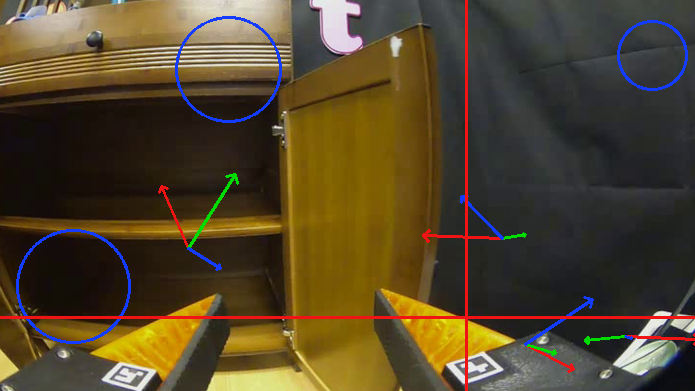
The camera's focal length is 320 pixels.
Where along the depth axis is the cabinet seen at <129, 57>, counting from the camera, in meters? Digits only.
0.314
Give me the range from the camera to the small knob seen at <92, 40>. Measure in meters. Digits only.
0.267
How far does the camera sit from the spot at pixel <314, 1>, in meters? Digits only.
0.928
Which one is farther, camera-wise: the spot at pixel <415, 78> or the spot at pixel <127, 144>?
spot at pixel <127, 144>
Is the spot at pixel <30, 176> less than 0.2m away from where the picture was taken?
Nope.
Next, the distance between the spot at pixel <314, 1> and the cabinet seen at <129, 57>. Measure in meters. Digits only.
0.875
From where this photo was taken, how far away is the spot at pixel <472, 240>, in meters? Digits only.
1.070
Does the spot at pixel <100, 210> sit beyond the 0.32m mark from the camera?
Yep.
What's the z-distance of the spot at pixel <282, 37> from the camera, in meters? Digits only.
0.398
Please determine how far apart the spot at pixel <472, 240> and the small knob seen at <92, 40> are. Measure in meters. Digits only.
1.216
